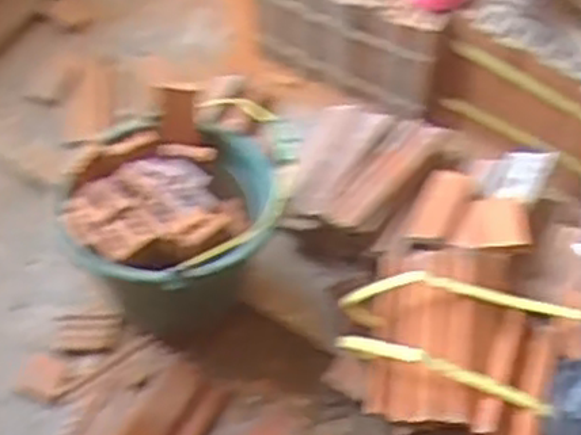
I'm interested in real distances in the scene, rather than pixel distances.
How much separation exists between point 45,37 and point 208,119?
1.628 feet

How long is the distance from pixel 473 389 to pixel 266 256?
0.368 meters

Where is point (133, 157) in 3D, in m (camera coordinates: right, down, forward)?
(-0.219, -0.084, 1.238)

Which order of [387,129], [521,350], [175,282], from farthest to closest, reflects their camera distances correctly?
1. [387,129]
2. [521,350]
3. [175,282]

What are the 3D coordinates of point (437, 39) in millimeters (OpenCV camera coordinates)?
(221, -271, 1402)

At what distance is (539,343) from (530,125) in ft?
1.164

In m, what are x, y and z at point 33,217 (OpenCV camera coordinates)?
(-0.424, 0.000, 1.443)

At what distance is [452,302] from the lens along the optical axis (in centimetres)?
123.8

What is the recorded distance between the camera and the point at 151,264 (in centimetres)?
115.1

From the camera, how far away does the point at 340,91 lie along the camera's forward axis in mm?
1550

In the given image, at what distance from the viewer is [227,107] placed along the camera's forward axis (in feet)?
4.092

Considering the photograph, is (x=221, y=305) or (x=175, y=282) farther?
(x=221, y=305)

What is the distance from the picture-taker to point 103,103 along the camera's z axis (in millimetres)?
1500

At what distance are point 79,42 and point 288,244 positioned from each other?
1.853 feet

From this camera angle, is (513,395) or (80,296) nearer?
(513,395)

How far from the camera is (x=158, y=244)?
1.159 metres

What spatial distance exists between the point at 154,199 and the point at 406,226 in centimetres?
39.9

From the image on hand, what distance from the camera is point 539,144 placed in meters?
1.454

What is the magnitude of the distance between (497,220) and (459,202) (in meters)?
0.059

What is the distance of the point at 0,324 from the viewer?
1355mm

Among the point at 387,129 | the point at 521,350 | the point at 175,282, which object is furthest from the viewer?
the point at 387,129

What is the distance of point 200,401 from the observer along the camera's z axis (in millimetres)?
1261

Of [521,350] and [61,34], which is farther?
[61,34]
